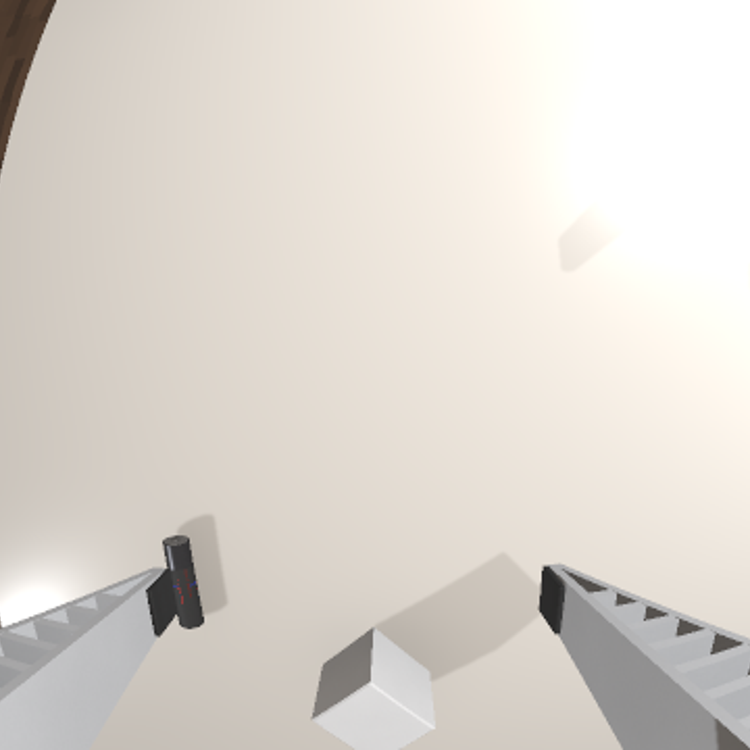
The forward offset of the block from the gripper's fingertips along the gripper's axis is 0.060m.
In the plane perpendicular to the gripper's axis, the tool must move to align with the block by 0.004m to the right and 0.083m down.
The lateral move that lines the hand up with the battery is 0.091m to the left.
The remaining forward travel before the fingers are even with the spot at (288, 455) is 0.104m.
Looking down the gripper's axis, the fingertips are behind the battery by 0.096m.
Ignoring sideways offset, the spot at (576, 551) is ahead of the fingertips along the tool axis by 0.101m.
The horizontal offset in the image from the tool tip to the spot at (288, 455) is 0.035m to the left.
